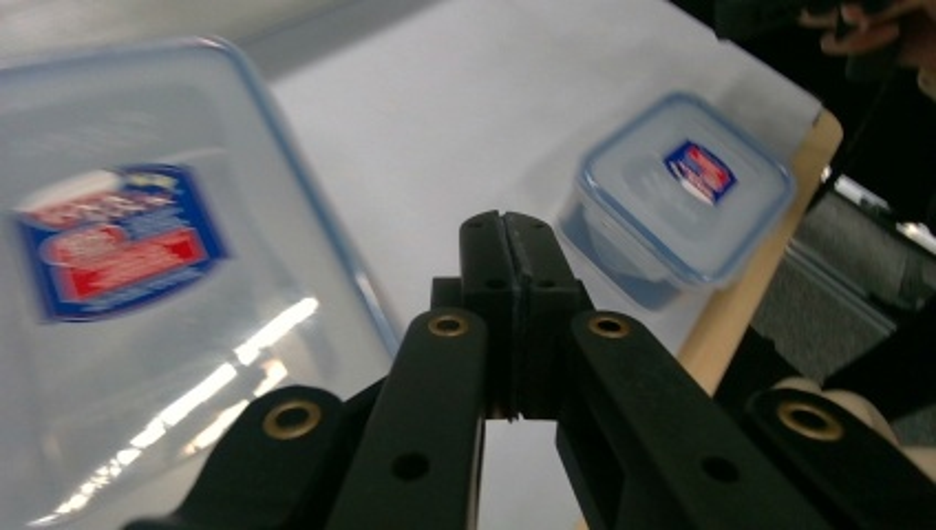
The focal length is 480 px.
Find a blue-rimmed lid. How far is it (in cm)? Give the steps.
Position in the image: (683, 182)
Edges: (623, 128), (756, 245)
Span in the image = √((756 - 623)² + (245 - 128)²) = 177 px
Physical span ≈ 9.0 cm
Distance = focal length · physical span / span in the image = 480 · 9.0 / 177 = 24.4 cm
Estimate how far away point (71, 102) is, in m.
0.241
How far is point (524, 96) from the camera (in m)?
0.334
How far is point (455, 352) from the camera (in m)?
0.073
